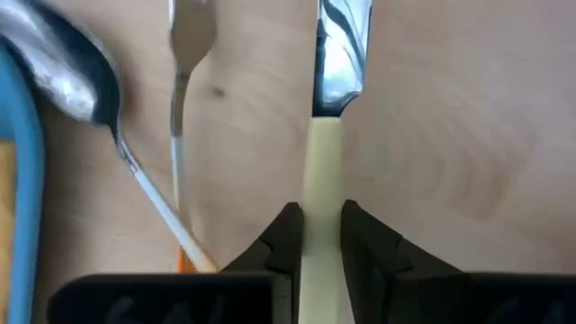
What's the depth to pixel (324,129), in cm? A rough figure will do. Approximately 9 centimetres.
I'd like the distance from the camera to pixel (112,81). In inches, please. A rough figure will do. Around 6 inches.
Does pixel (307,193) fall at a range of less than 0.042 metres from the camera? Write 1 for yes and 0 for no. 0
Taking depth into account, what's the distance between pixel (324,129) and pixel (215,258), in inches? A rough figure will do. I get 4 inches.
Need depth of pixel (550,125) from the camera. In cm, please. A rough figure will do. Approximately 11 centimetres.
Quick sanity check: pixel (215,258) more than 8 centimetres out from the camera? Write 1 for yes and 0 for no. 1
